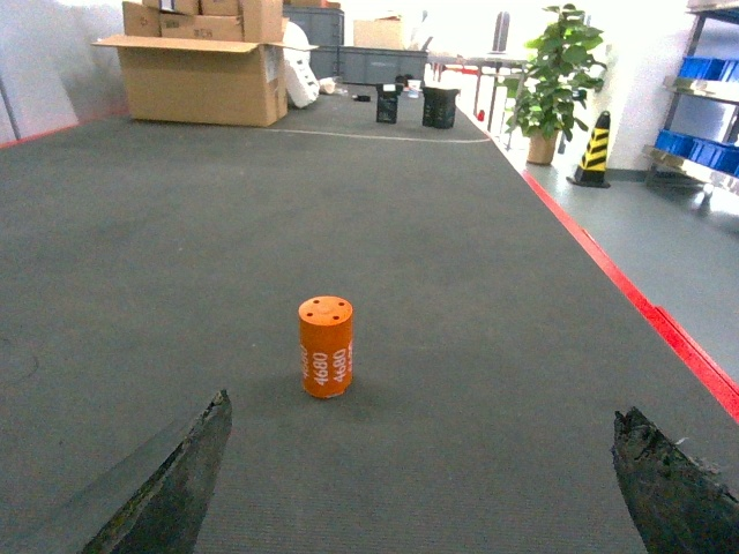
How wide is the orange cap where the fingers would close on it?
43mm
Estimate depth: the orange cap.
367mm
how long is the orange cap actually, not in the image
86mm
